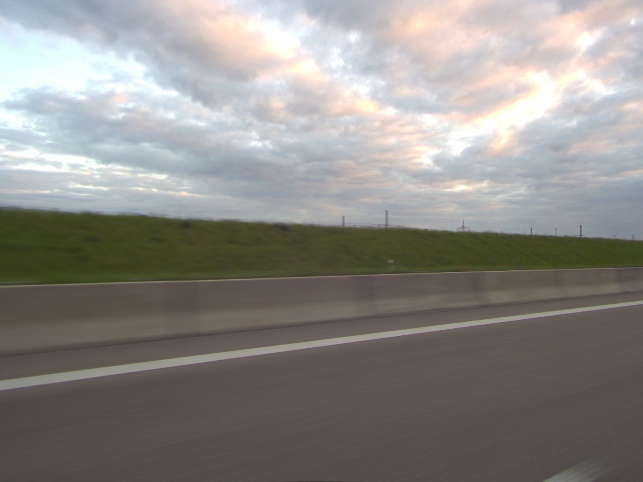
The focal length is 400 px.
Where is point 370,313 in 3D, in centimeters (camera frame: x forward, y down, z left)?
(772, 135, -96)

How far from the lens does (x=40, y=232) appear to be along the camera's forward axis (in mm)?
24809

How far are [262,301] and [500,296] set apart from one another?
6.32 metres

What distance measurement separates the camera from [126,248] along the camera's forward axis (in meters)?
26.1

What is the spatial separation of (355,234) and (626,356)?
33.3 metres

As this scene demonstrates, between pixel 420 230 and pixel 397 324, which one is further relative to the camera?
pixel 420 230

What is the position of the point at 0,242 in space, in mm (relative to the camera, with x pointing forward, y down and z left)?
(22952, 77, 18715)

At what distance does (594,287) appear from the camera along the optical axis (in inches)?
486

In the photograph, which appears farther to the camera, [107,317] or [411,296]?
[411,296]

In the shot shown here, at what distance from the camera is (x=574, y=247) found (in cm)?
5733

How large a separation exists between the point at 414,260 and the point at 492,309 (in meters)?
28.8

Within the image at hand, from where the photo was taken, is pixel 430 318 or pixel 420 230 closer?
pixel 430 318

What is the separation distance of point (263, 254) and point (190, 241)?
17.9 feet

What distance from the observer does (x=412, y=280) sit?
28.1ft

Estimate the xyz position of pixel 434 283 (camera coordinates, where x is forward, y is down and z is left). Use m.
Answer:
(8.87, 0.91, -2.53)

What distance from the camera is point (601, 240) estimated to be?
213ft

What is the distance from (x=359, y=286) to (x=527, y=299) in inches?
208

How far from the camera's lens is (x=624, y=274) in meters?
13.6

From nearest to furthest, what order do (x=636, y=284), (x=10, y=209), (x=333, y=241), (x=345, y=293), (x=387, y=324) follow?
1. (x=387, y=324)
2. (x=345, y=293)
3. (x=636, y=284)
4. (x=10, y=209)
5. (x=333, y=241)

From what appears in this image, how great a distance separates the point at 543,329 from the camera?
703 cm

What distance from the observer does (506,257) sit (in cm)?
4564

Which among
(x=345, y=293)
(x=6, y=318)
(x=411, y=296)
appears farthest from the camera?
(x=411, y=296)

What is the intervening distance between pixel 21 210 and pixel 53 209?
1810 mm
